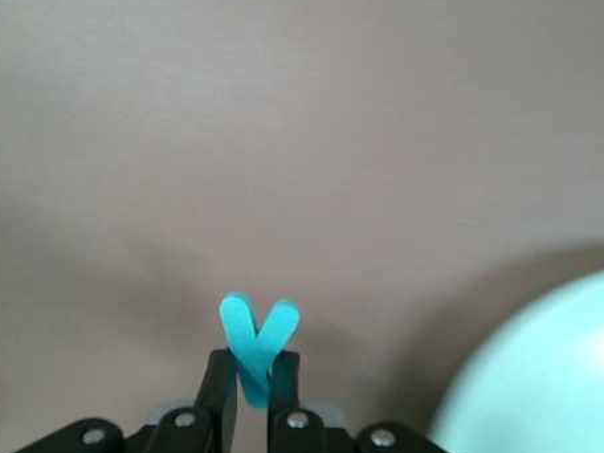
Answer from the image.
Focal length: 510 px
Pixel column 563, row 208 is how far from the camera?
[1] 35 centimeters
[2] 85 centimeters
[3] 22 centimeters
[4] 54 centimeters
Answer: 3
What distance separates pixel column 77, row 141 from pixel column 563, row 208?
[1] 13 centimeters
[2] 21 centimeters
Answer: 2
I'd like the distance from the camera to pixel column 133, row 231.
[1] 22 centimeters
[2] 8 centimeters
[3] 13 centimeters
[4] 36 centimeters
Answer: 1
depth from camera for pixel column 378, row 184
[1] 22 centimeters
[2] 43 centimeters
Answer: 1
